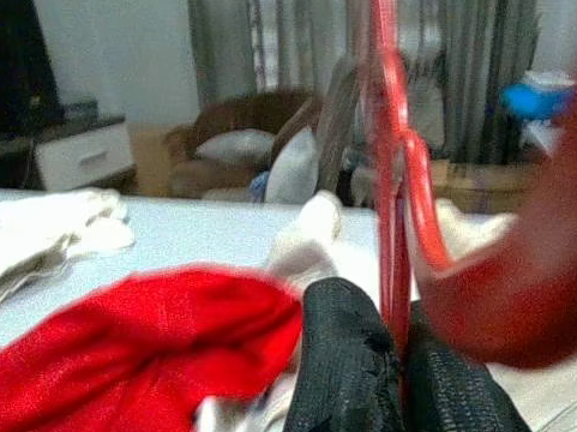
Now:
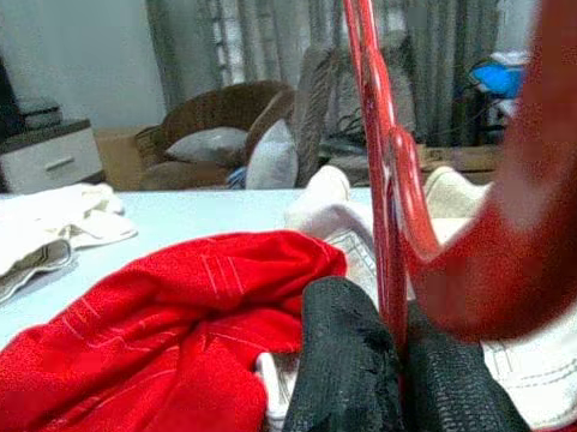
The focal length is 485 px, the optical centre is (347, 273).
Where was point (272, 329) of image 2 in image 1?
[222, 372]
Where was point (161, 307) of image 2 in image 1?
[112, 343]
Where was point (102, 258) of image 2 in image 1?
[94, 269]
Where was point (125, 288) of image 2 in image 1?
[78, 321]
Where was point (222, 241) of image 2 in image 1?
[183, 278]
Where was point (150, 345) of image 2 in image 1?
[93, 382]
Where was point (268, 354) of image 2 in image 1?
[211, 400]
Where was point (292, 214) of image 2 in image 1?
[277, 244]
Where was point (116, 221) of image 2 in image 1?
[117, 230]
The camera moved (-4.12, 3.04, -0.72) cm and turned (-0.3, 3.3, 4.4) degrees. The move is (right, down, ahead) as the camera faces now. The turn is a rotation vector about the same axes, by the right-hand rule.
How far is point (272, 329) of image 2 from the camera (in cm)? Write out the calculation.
In image 1: (222, 372)
Lens distortion: small
Corrected for the turn = (222, 372) rotated by (0.3, -3.3, -4.4) degrees = (200, 381)
Parallax in x = 200 - 272 = -72 px
Pixels from centre = 200 - 347 = -147 px
Depth = (focal length * move right - pixels from centre * move ahead) / parallax = (485 * (-4.12) - (-147) * (-0.72)) / (-72) = (-1998.2 - 105.84) / (-72) = -2104.04 / (-72) = 29.2 cm
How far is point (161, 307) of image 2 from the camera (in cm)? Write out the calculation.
In image 1: (112, 343)
Lens distortion: small
Corrected for the turn = (112, 343) rotated by (0.3, -3.3, -4.4) degrees = (83, 362)
Parallax in x = 83 - 161 = -78 px
Pixels from centre = 83 - 347 = -264 px
Depth = (focal length * move right - pixels from centre * move ahead) / parallax = (485 * (-4.12) - (-264) * (-0.72)) / (-78) = (-1998.2 - 190.08) / (-78) = -2188.28 / (-78) = 28.1 cm
